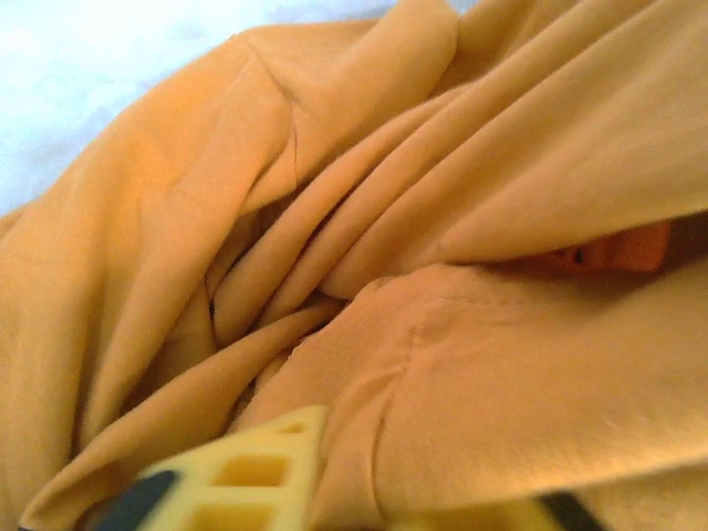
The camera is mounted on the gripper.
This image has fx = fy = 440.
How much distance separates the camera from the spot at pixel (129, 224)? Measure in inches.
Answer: 5.5 inches.
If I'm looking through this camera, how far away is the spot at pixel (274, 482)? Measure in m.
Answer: 0.072 metres.
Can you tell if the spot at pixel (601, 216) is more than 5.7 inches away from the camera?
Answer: No.
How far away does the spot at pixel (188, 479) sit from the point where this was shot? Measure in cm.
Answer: 6.2 centimetres.
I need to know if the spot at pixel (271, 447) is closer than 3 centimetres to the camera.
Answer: No.
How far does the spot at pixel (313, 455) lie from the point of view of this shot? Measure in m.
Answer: 0.069 metres.
